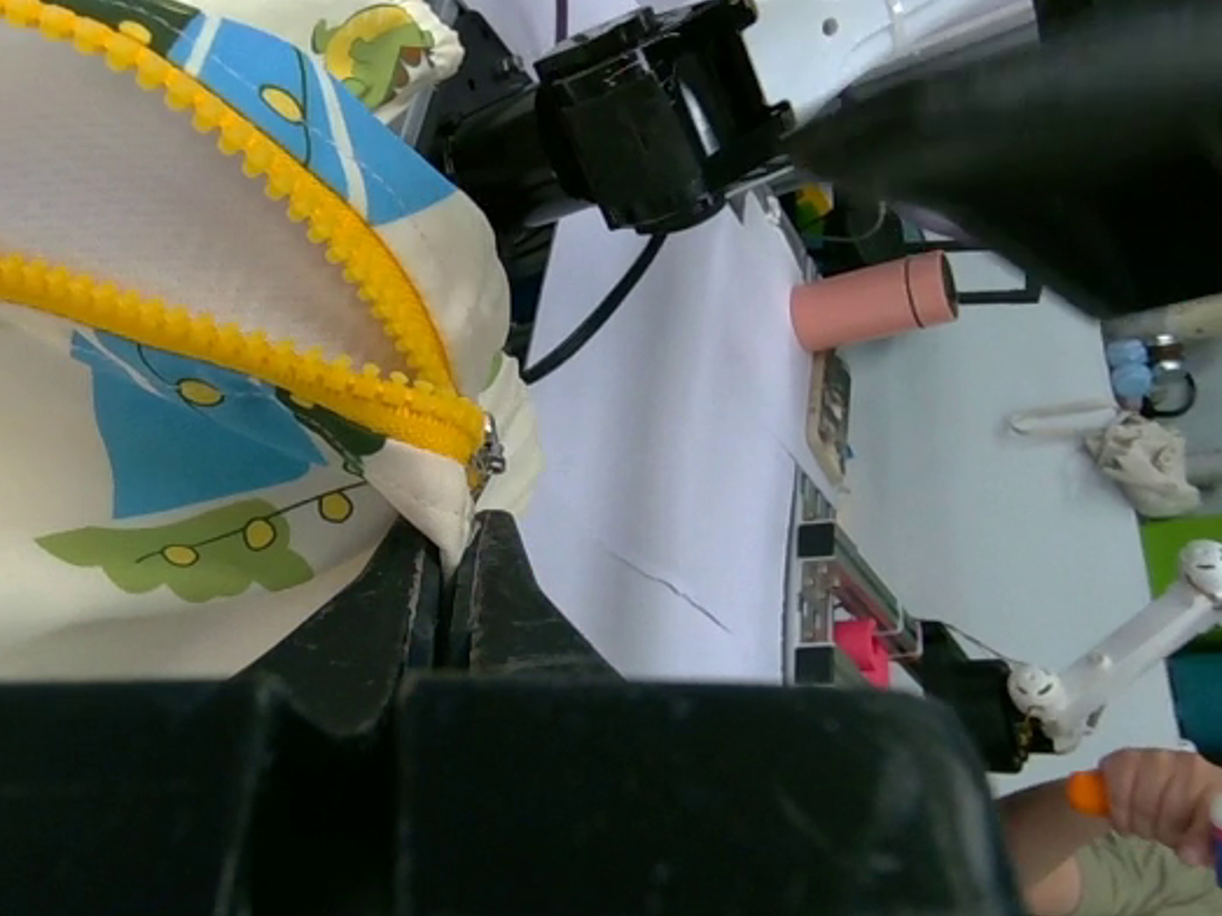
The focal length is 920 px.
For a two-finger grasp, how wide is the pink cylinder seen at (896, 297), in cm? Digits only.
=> 6.3
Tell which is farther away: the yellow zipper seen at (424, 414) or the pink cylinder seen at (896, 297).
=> pink cylinder
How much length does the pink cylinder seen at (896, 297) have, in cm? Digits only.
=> 13.8
